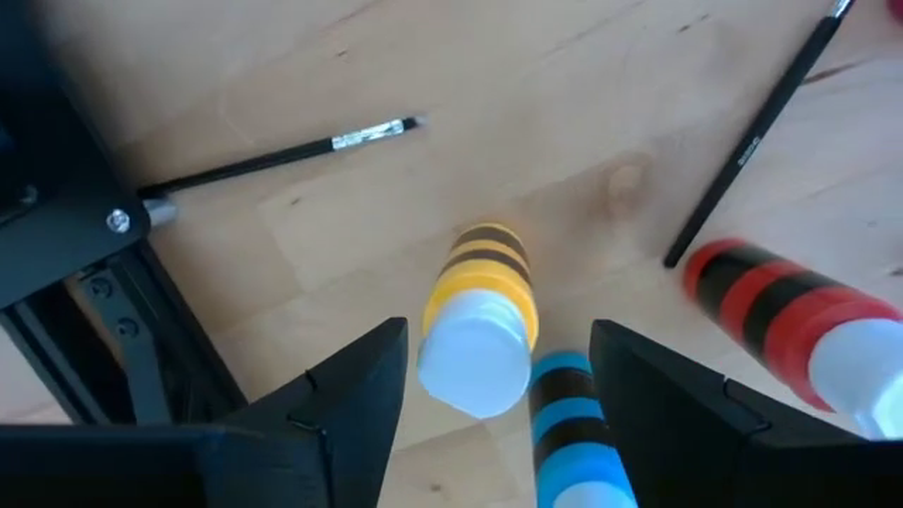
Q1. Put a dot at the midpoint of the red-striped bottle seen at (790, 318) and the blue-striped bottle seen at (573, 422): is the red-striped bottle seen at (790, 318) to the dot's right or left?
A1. right

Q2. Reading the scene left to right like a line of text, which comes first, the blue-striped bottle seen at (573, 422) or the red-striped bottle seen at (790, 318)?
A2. the blue-striped bottle

